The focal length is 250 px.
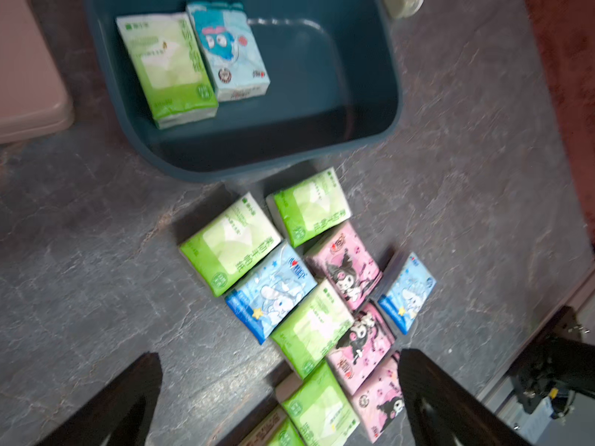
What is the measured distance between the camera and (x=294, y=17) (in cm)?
26.6

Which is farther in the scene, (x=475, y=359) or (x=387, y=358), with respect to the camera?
(x=475, y=359)

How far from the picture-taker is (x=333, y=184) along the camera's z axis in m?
0.252

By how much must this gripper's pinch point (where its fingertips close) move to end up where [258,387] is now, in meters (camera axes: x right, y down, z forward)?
(-0.031, 0.096, 0.141)

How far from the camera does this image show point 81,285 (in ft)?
0.595

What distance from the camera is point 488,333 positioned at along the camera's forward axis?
392 millimetres

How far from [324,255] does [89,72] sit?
0.247 meters

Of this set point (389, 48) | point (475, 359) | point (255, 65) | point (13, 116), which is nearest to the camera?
point (13, 116)

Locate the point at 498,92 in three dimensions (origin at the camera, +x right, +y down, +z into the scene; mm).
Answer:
(337, -206, 445)

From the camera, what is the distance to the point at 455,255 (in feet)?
1.219

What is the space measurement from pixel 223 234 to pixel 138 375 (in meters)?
0.130

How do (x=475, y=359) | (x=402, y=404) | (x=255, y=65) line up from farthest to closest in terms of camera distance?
1. (x=475, y=359)
2. (x=402, y=404)
3. (x=255, y=65)

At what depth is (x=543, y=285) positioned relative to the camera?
46.6 cm

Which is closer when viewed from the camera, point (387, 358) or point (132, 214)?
point (132, 214)

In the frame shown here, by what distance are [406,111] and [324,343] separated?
0.296 m

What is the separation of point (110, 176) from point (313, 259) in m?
0.188

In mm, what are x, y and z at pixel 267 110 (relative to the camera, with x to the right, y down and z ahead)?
(-31, -107, 254)

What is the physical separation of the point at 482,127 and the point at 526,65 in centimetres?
19.4

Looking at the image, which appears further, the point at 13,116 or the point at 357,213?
the point at 357,213

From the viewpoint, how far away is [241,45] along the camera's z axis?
0.710 ft

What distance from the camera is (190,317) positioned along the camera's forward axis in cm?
21.4

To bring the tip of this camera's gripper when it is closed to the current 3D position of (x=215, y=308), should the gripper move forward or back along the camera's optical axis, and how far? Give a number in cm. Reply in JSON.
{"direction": "forward", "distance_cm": 12.8}

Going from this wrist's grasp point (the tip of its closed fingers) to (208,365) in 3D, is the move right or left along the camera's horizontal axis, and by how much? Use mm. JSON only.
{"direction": "left", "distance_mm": 73}

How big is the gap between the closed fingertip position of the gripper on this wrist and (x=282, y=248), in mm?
132

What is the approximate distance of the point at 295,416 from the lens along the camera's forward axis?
0.726 feet

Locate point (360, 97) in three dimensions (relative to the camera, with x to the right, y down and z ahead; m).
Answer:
(0.070, -0.133, 0.287)

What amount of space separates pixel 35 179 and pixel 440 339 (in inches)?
17.90
